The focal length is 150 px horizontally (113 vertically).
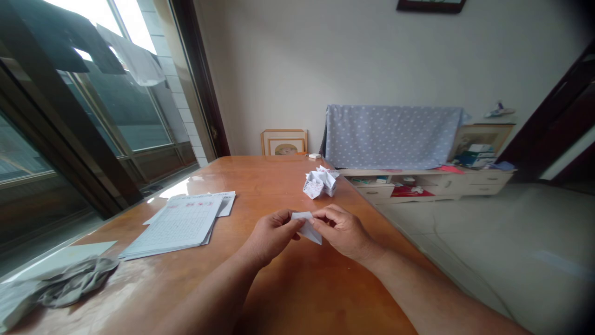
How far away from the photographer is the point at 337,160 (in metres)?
1.543

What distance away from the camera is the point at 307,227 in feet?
0.988

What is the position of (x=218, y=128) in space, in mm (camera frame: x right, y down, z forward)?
(-712, -508, 1320)

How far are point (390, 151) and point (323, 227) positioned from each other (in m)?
1.663

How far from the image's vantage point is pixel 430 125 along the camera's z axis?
146.9 centimetres

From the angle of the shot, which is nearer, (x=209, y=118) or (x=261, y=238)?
(x=261, y=238)

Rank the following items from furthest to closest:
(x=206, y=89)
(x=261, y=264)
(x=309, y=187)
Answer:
(x=206, y=89) → (x=309, y=187) → (x=261, y=264)

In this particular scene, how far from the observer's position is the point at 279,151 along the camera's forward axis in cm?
162.7

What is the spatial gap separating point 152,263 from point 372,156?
1735 mm

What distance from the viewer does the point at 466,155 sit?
72.78 inches

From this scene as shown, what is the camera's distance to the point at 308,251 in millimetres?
330

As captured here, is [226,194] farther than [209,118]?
No

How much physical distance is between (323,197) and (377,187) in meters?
1.249

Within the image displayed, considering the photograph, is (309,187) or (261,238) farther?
(309,187)

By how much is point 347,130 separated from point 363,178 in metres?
0.753

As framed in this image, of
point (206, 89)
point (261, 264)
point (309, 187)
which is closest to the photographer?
point (261, 264)

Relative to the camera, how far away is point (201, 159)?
149.9 cm

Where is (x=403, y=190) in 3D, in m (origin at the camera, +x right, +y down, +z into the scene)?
(1.361, 0.318, 1.932)

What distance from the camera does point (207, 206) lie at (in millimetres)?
479

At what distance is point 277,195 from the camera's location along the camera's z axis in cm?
57.0

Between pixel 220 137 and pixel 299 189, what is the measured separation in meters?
1.148

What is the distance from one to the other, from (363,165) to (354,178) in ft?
0.762

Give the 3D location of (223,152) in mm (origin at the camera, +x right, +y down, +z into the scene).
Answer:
(-736, -253, 1448)
